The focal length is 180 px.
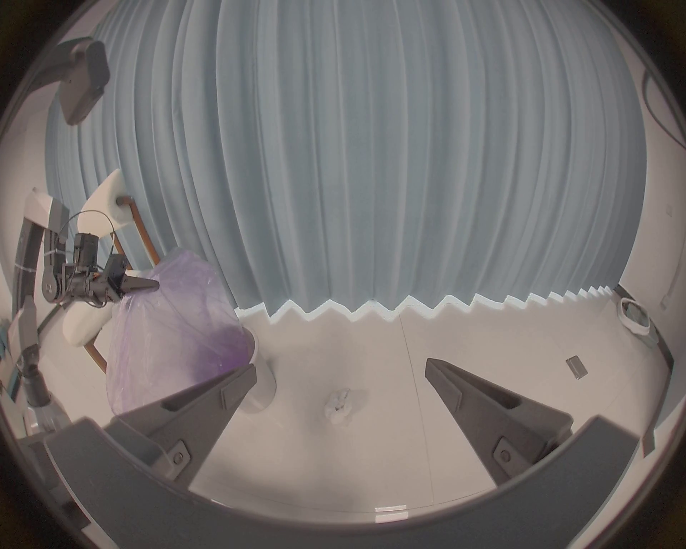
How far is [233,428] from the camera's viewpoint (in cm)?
44.3

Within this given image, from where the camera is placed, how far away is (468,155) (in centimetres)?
46.1

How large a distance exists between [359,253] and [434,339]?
0.477 m

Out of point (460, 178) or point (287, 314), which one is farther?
point (287, 314)

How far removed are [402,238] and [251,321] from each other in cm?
79.6

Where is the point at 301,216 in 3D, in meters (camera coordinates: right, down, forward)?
(-0.151, -0.222, 0.659)

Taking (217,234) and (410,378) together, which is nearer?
(410,378)

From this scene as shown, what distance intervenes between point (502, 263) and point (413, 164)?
0.619 meters

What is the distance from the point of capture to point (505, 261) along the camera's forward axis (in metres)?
0.689

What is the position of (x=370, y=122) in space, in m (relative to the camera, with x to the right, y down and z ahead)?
(0.094, -0.509, 0.498)

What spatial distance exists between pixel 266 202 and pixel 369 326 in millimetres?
687

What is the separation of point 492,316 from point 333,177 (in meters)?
0.962

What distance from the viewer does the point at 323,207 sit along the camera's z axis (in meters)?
0.688

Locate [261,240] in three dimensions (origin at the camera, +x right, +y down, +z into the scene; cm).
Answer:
(-33.1, -15.0, 72.3)

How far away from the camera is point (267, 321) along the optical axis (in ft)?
2.844

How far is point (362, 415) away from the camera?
1.613 feet

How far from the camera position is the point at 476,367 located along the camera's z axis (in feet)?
1.855

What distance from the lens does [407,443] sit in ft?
1.313

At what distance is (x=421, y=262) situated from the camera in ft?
2.508

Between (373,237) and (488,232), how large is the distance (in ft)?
1.593
